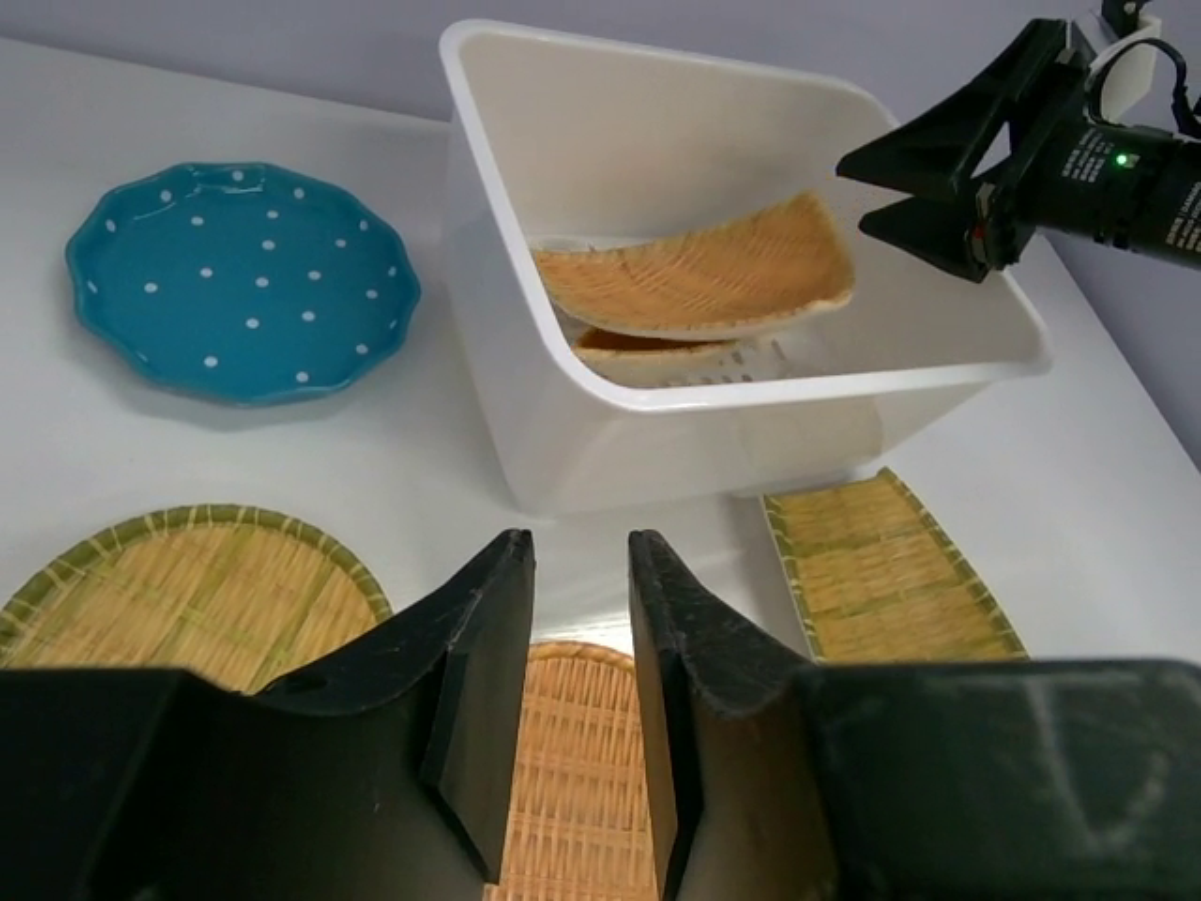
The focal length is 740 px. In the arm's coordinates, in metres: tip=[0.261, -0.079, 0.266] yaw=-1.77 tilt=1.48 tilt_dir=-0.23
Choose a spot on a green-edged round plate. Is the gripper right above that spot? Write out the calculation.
Green-edged round plate: at (179, 592)
Where the gripper would land: (418, 778)
Error right in the picture ≈ -0.125 m
Error up in the picture ≈ 0.075 m
Picture right, in the arm's axes = (cos(yaw), sin(yaw)) = (cos(-1.77), sin(-1.77)) = (-0.198, -0.980)
Picture up, in the arm's axes = (-sin(yaw), cos(yaw)) = (0.980, -0.198)
Move = error right · picture right + error up · picture up = -0.125 · (-0.198, -0.980) + 0.075 · (0.980, -0.198) = (0.098, 0.108) m
New position = tip + move = (0.261, -0.079) + (0.098, 0.108) = (0.359, 0.029) m
Distance to move = √(0.098² + 0.108²) = 0.146 m
Lined up (within 0.02 m)? 0.146 ≥ 0.02, so no
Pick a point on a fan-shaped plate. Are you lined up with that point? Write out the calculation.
Fan-shaped plate: at (699, 278)
Where the gripper would land: (418, 778)
Error right in the picture ≈ 0.139 m
Error up in the picture ≈ 0.315 m
Picture right, in the arm's axes = (cos(yaw), sin(yaw)) = (cos(-1.77), sin(-1.77)) = (-0.198, -0.980)
Picture up, in the arm's axes = (-sin(yaw), cos(yaw)) = (0.980, -0.198)
Move = error right · picture right + error up · picture up = 0.139 · (-0.198, -0.980) + 0.315 · (0.980, -0.198) = (0.281, -0.199) m
New position = tip + move = (0.261, -0.079) + (0.281, -0.199) = (0.542, -0.278) m
Distance to move = √(0.281² + (-0.199)²) = 0.344 m
Lined up (within 0.02 m)? 0.344 ≥ 0.02, so no
